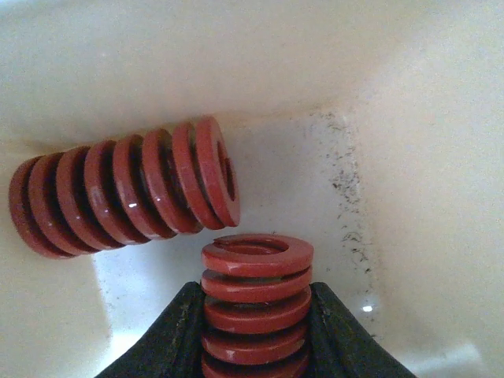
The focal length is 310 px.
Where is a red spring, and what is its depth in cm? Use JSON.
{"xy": [263, 322], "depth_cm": 7.1}
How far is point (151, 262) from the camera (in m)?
0.104
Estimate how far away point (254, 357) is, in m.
0.070
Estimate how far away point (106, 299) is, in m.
0.107
